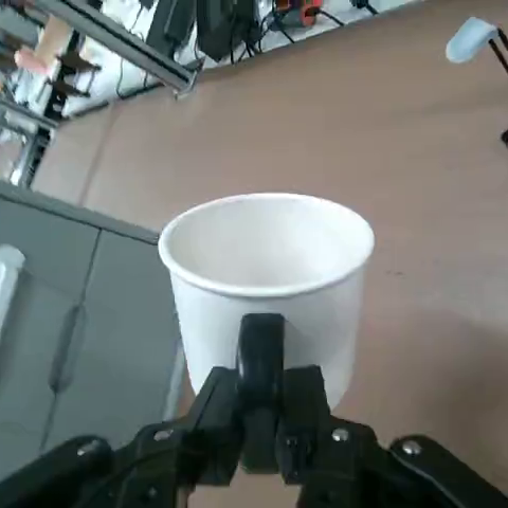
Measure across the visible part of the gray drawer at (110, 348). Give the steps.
Actual size: about 14.1 cm
Opposite edges: (76, 339), (173, 365)
Apparent size = sqrt((173 - 76)^2 + (365 - 339)^2) = 100 px
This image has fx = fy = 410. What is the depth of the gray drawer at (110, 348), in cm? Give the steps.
Depth = focal length * actual size / apparent size = 410 * 14.1 / 100 = 57.8 cm
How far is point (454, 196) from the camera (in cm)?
38.2
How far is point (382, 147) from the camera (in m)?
0.46
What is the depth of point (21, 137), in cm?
227.1
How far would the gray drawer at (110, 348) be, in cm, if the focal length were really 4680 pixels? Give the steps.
Depth = focal length * actual size / apparent size = 4680 * 14.1 / 100 = 659.9 cm
